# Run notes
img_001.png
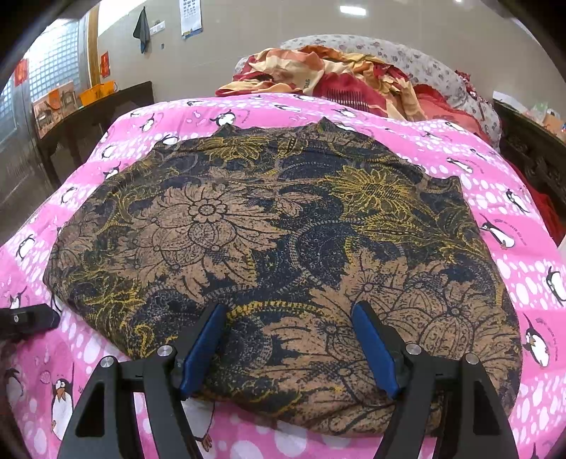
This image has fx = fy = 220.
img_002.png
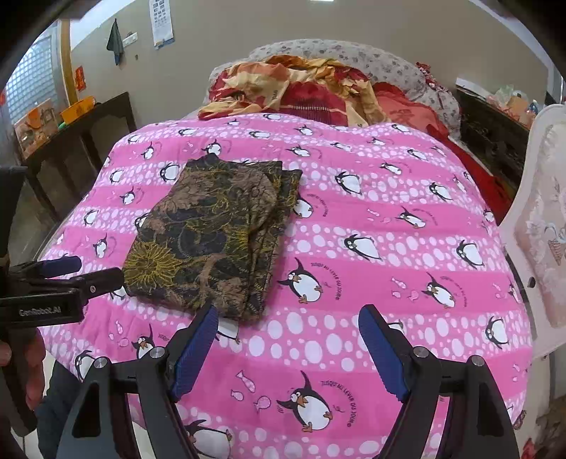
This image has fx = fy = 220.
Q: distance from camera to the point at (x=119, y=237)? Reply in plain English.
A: The point at (x=119, y=237) has a depth from the camera of 320mm.
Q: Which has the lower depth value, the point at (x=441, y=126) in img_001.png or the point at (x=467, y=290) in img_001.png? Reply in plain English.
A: Looking at the point at (x=441, y=126) in img_001.png and the point at (x=467, y=290) in img_001.png, the camera sits closer to the point at (x=467, y=290) in img_001.png.
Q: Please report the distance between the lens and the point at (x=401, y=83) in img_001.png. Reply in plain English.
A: The distance from the camera to the point at (x=401, y=83) in img_001.png is 544mm.
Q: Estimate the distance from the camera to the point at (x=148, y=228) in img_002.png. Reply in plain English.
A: The scene depth at the point at (x=148, y=228) in img_002.png is 287mm.
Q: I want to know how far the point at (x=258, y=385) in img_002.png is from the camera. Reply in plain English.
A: The image puts the point at (x=258, y=385) in img_002.png at a depth of 181mm.
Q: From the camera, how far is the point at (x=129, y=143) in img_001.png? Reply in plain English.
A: From where the picture was taken, the point at (x=129, y=143) in img_001.png is about 315mm away.
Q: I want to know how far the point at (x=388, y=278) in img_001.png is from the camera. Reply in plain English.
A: The image puts the point at (x=388, y=278) in img_001.png at a depth of 128mm.
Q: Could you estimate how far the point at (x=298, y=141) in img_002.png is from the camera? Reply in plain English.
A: The depth of the point at (x=298, y=141) in img_002.png is 446mm.
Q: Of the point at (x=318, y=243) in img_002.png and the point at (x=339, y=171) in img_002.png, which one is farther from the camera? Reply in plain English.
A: From the camera's viewpoint, the farther of the point at (x=339, y=171) in img_002.png and the point at (x=318, y=243) in img_002.png is the point at (x=339, y=171) in img_002.png.
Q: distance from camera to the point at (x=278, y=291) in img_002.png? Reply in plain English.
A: The depth of the point at (x=278, y=291) in img_002.png is 253mm.
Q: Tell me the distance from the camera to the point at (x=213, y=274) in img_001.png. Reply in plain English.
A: The depth of the point at (x=213, y=274) in img_001.png is 132mm.
